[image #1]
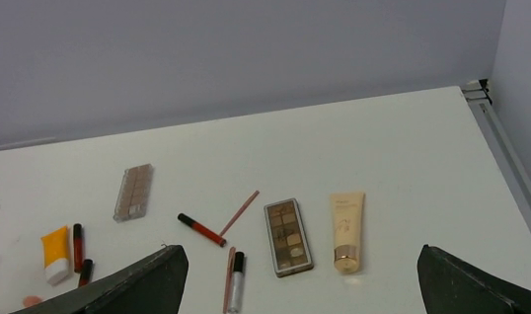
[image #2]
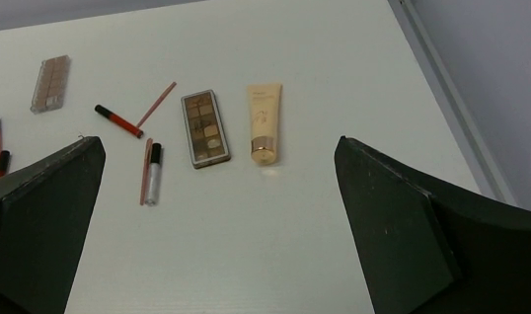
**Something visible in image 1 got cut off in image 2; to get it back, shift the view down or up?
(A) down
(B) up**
(B) up

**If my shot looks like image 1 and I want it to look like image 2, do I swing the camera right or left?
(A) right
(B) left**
(A) right

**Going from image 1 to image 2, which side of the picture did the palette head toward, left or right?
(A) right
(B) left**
(B) left

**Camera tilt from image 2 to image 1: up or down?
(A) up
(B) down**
(A) up

